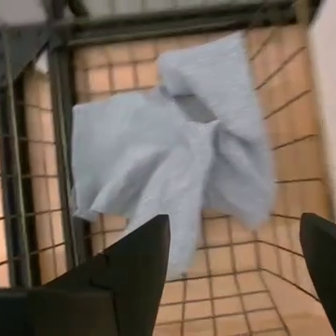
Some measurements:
To bring the tool in line with the grey cloth at (175, 149), nudge it left.
The approach depth from the fingertips to the grey cloth at (175, 149) is about 180 mm.
